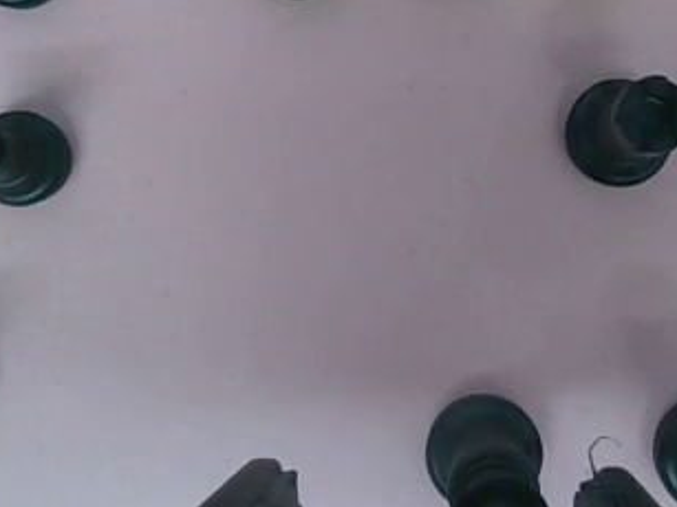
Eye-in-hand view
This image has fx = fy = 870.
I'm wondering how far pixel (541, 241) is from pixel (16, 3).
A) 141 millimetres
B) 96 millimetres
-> B
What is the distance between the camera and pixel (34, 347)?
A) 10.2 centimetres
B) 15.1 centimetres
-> B
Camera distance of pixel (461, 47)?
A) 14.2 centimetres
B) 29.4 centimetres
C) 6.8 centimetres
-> A
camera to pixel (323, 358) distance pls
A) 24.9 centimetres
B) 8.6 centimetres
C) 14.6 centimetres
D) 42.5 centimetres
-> C
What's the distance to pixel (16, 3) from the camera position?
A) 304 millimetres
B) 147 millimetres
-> B
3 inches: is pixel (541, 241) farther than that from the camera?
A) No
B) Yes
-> B
